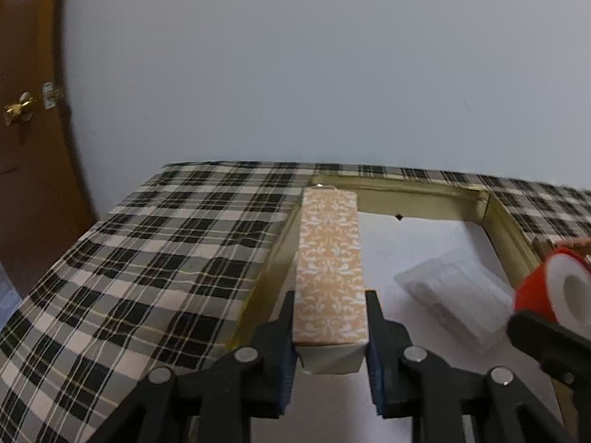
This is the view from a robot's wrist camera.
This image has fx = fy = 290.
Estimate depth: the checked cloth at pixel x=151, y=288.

21 cm, roughly.

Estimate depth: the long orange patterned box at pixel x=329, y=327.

9 cm, roughly.

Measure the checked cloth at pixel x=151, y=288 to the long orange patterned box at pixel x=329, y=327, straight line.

The distance is about 20 cm.

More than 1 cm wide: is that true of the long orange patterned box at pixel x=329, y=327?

yep

